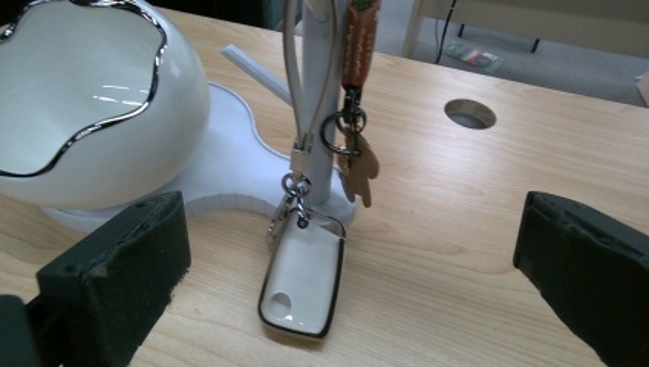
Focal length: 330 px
Looking through the camera, the surface at x=599, y=103 is about 347 mm away.
Looking through the camera, the surface at x=397, y=191 is about 250 mm away.
Looking through the camera, the surface at x=141, y=262 is about 67 mm away.
Looking through the camera, the surface at x=245, y=233 is about 219 mm away.
Looking through the camera, the surface at x=519, y=139 is about 299 mm away.
Looking through the camera, the surface at x=583, y=23 is about 1156 mm away.
In camera coordinates, the surface at x=40, y=55 has a depth of 213 mm.
